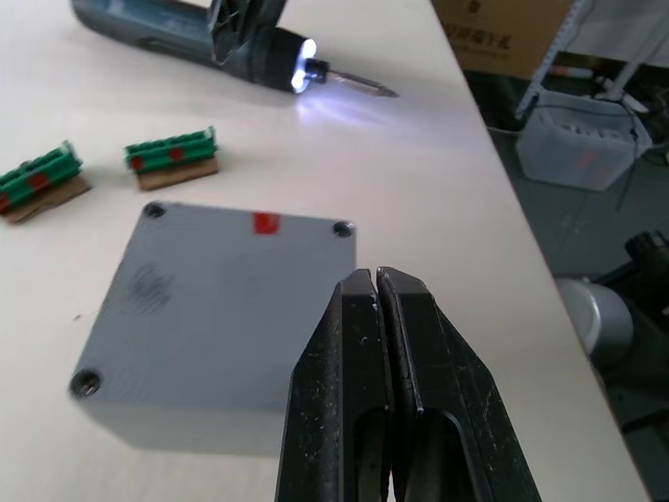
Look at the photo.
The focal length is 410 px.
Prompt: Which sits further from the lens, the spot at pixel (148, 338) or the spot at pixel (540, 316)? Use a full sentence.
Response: Of the pair the spot at pixel (540, 316) and the spot at pixel (148, 338), the one farther out is the spot at pixel (540, 316).

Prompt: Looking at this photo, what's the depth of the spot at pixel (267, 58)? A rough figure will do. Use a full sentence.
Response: The distance between the lens and the spot at pixel (267, 58) is 261 millimeters.

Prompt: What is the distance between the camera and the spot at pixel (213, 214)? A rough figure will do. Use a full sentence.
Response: The spot at pixel (213, 214) sits 147 millimeters from the camera.

